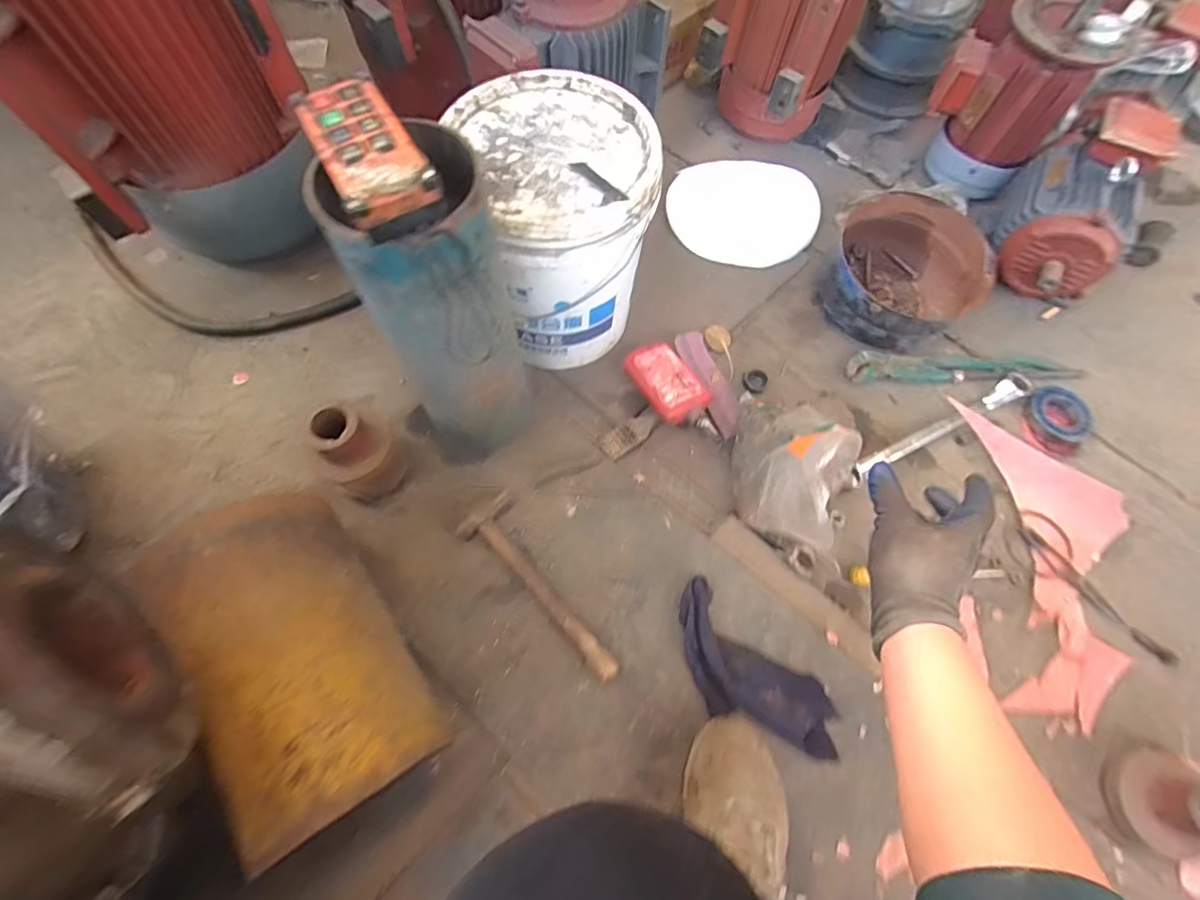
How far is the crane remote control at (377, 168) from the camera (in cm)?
46.7
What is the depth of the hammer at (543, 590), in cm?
75.5
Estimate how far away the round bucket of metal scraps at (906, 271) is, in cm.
92.8
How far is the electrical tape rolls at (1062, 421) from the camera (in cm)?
88.8
